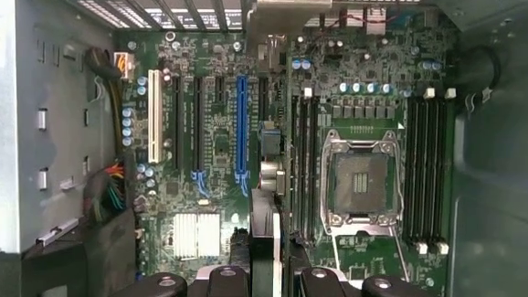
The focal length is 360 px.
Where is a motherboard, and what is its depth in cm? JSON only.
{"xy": [334, 121], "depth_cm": 34.6}
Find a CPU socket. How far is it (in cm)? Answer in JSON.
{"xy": [361, 196], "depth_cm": 34.8}
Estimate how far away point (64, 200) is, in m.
0.254
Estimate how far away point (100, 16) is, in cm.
28.7
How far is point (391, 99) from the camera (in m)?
0.346
